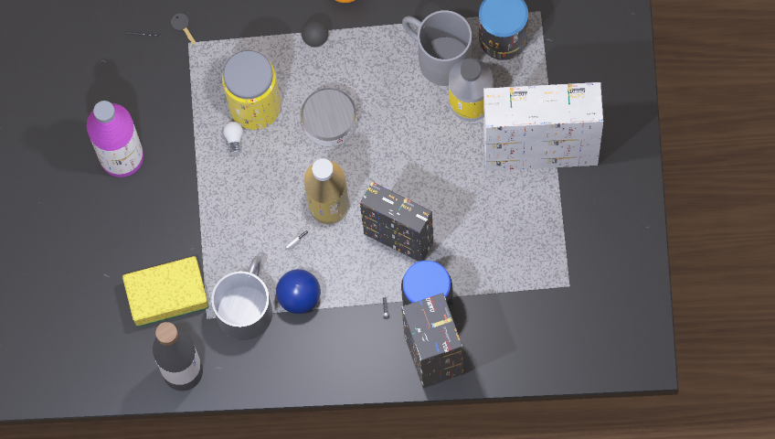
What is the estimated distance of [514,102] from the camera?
4.112 meters

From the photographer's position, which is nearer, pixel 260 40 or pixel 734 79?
pixel 260 40

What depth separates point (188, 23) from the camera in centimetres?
438.3

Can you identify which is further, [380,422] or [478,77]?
[380,422]

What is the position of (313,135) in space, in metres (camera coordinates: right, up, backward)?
(-0.111, 0.126, -4.291)

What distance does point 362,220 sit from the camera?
4.210 metres

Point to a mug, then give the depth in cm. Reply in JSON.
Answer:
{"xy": [242, 303], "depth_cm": 424.9}

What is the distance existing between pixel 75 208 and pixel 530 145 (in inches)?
27.52

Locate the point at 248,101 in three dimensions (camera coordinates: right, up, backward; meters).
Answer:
(-0.206, 0.174, -4.205)

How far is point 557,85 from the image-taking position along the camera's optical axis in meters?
4.118

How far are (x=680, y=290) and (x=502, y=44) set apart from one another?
30.23 inches

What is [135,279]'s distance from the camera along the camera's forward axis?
13.867ft

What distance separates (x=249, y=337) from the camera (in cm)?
422.8

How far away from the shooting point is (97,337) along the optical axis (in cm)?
424.6

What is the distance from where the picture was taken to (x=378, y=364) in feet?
13.847

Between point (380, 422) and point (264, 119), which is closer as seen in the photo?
point (264, 119)

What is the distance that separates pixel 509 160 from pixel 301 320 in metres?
0.393

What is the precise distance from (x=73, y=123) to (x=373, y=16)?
1.603 feet
